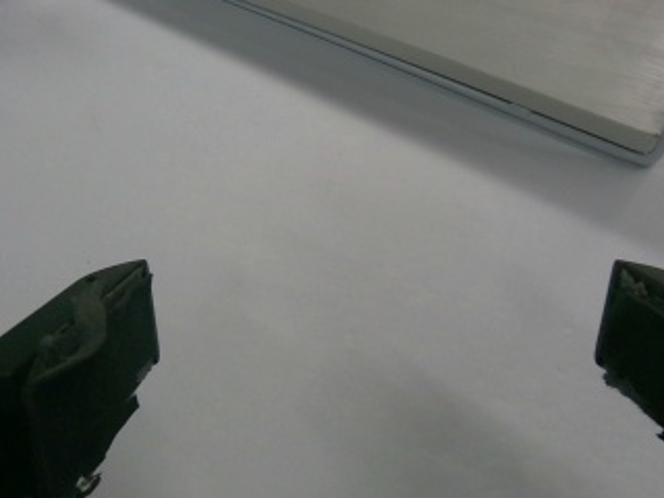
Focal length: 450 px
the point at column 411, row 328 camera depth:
15 centimetres.
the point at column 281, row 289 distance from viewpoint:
16 centimetres.
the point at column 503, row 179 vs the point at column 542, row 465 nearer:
The point at column 542, row 465.
